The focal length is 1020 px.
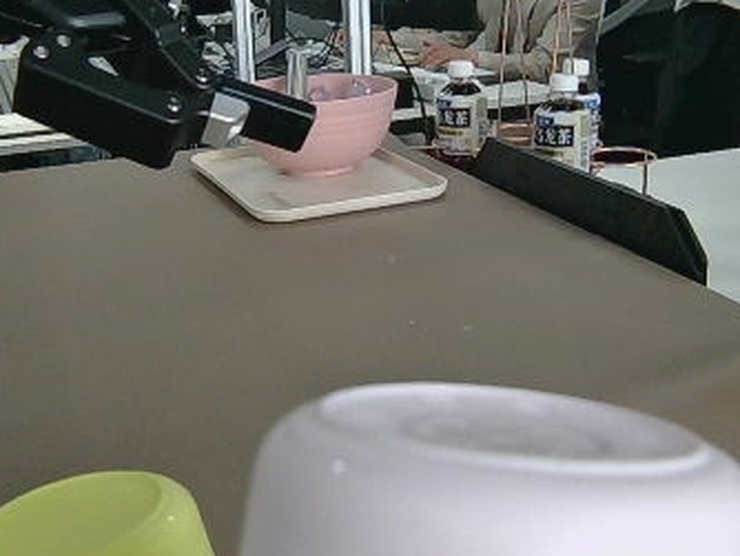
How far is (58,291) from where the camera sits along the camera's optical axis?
853 mm

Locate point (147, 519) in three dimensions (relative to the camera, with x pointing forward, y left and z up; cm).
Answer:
(24.2, 5.1, -5.5)

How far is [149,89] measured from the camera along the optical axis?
1.190ft

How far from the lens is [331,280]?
33.76 inches

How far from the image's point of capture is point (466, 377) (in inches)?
26.47

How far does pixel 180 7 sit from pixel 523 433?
1.015 ft

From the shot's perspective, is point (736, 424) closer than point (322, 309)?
Yes

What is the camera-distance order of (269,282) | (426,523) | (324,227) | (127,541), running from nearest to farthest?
(426,523)
(127,541)
(269,282)
(324,227)

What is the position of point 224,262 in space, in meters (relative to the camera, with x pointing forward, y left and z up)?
(0.910, 0.129, 0.014)

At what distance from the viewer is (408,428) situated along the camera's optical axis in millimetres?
112

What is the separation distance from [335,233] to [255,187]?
18.7cm

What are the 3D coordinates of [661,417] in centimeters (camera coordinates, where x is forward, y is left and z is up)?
(61.4, -17.1, -8.1)

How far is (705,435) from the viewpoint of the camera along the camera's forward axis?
1.943ft

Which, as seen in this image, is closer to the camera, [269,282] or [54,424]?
[54,424]

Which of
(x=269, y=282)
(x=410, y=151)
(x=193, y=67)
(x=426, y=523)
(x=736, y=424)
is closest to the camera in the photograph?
(x=426, y=523)

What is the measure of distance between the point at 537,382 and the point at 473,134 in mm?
612

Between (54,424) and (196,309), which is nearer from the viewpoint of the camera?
(54,424)

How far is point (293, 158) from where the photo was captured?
1.143 metres

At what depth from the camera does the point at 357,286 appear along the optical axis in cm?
83.8

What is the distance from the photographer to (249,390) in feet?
2.194

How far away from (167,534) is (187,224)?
795 mm

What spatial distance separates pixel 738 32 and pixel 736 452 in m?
1.990

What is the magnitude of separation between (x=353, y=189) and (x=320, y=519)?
1.002 metres
